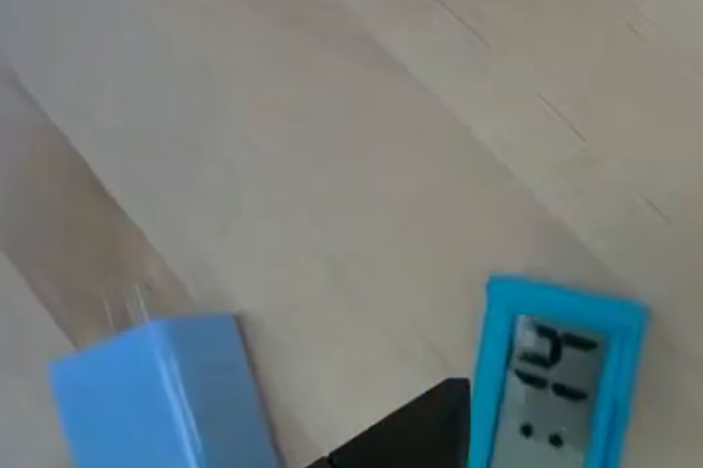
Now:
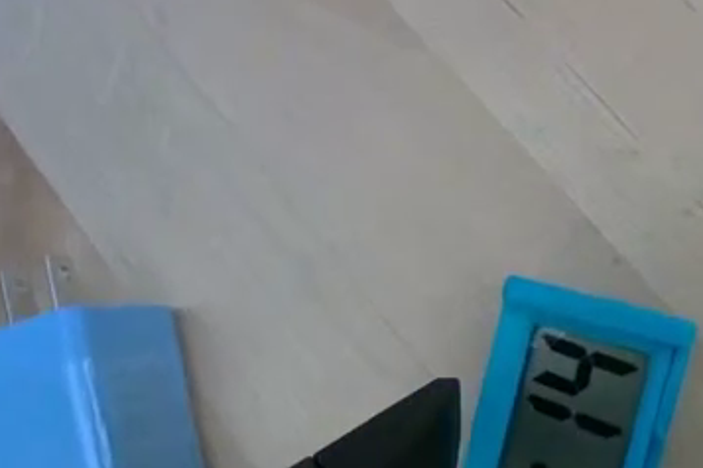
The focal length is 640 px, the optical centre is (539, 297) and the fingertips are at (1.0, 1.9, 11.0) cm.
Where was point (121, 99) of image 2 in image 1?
[176, 139]
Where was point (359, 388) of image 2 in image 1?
[385, 369]
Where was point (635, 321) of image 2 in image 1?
[594, 308]
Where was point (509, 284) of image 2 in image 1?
[491, 282]
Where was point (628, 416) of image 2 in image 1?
[594, 383]
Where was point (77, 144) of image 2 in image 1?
[148, 183]
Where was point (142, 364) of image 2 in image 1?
[216, 361]
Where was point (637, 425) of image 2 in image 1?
[601, 391]
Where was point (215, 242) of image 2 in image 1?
[262, 256]
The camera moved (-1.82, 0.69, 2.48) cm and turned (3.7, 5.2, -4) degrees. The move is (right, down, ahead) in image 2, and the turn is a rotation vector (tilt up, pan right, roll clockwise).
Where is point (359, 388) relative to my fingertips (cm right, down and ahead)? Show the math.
In image 1: (385, 369)
Lens distortion: small
Without the rotation = (385, 369) rotated by (-3.7, -5.2, 4) degrees = (314, 400)
Shift in x = 314 - 359 = -45 px
Pixels from centre = 314 - 539 = -225 px
Depth = (focal length × move right - pixels from centre × move ahead) / shift = (640 × (-1.82) - (-225) × 2.48) / (-45) = (-1164.8 - (-558)) / (-45) = -606.8 / (-45) = 13.5 cm
Right of the camera = (x - centre x) × depth / focal length = (359 - 539) × 13.5 / 640 = -3.8 cm
Down from the camera = (y - centre y) × depth / focal length = (388 - 297) × 13.5 / 640 = 1.9 cm
Offset = (right, down, depth) - fingertips = (-3.8, 1.9, 13.5) - (1.0, 1.9, 11.0) = (-4.8, 0.0, 2.5) cm
Between the fingers? no
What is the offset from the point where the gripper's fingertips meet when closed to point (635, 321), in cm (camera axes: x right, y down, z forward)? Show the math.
In image 1: (594, 308)
Lens distortion: small
Without the rotation = (594, 308) rotated by (-3.7, -5.2, 4) degrees = (534, 351)
Shift in x = 534 - 635 = -101 px
Pixels from centre = 534 - 539 = -5 px
Depth = (focal length × move right - pixels from centre × move ahead) / shift = (640 × (-1.82) - (-5) × 2.48) / (-101) = (-1164.8 - (-12.4)) / (-101) = -1152.4 / (-101) = 11.4 cm
Right of the camera = (x - centre x) × depth / focal length = (635 - 539) × 11.4 / 640 = 1.7 cm
Down from the camera = (y - centre y) × depth / focal length = (321 - 297) × 11.4 / 640 = 0.4 cm
Offset = (right, down, depth) - fingertips = (1.7, 0.4, 11.4) - (1.0, 1.9, 11.0) = (0.7, -1.5, 0.4) cm
Between the fingers? maybe
